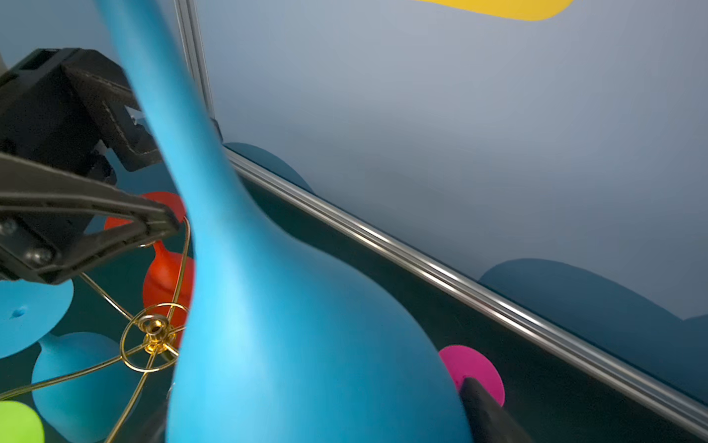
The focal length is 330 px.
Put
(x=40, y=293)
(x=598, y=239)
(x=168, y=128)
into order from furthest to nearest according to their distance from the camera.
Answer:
(x=598, y=239) > (x=40, y=293) > (x=168, y=128)

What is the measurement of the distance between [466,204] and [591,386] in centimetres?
35.3

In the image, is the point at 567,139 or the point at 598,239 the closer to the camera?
the point at 567,139

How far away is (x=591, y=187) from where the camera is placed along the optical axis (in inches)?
19.68

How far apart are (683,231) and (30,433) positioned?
0.680 metres

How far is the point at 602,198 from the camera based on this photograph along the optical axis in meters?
0.499

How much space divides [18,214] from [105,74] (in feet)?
0.256

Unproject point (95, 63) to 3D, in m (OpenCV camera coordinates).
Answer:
(-0.140, -0.080, 0.164)

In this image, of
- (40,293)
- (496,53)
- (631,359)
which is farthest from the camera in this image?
(631,359)

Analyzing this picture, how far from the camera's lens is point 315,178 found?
2.587ft

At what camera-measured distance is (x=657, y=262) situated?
0.508m

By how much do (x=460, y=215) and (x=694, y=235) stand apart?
0.287 metres

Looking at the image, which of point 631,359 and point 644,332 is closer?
point 644,332

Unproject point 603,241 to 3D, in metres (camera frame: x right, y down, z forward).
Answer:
(0.358, 0.026, 0.530)

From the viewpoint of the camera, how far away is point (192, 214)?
0.209 feet

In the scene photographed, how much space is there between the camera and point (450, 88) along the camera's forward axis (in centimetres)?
52.5

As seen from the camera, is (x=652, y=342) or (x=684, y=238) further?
(x=652, y=342)

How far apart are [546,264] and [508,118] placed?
24.5 cm

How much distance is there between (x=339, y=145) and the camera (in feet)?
2.292

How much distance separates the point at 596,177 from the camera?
1.605 feet

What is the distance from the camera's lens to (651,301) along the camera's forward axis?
53.9 centimetres

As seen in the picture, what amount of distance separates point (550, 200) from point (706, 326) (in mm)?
250

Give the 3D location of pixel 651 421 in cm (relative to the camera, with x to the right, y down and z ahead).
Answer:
(46.4, 29.5, 59.6)
